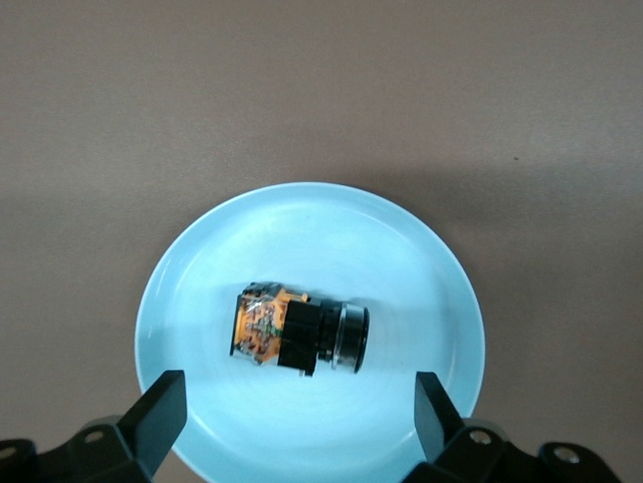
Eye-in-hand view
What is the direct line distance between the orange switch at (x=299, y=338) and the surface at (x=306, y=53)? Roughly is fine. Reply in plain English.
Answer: I'd say 0.14 metres.
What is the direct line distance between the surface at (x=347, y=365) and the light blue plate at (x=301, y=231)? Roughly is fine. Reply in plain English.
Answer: I'd say 0.07 metres.
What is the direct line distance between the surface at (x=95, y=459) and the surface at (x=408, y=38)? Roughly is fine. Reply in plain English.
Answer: I'd say 0.21 metres.
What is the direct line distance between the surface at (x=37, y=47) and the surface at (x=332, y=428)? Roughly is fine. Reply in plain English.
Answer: I'd say 0.26 metres.
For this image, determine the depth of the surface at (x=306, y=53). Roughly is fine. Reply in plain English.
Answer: 0.20 metres.
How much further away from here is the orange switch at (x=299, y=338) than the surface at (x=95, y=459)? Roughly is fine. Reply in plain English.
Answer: 0.09 metres behind.
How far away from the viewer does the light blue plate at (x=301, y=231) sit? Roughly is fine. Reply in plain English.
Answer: The light blue plate at (x=301, y=231) sits about 0.20 metres away.
